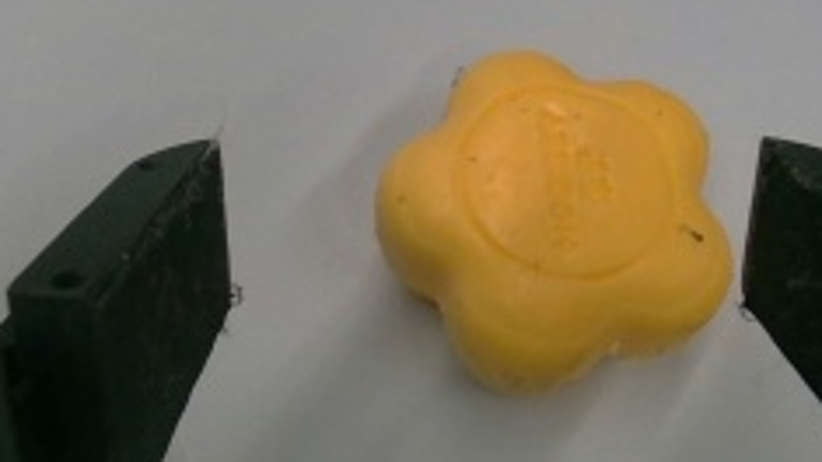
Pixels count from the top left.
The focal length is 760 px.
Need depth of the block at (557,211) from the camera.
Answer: roughly 13.2 cm
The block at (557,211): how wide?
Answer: roughly 6.1 cm
